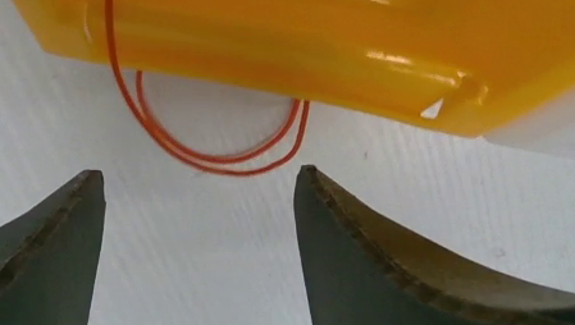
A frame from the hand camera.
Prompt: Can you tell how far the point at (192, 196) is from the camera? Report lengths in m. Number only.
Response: 0.195

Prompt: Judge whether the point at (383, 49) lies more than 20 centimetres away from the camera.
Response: No

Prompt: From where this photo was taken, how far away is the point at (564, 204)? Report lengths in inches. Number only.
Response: 8.0

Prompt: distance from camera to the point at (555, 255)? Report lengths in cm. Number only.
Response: 21.2

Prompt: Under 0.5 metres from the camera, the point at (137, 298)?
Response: Yes

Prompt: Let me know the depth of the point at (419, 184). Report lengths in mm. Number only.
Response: 197

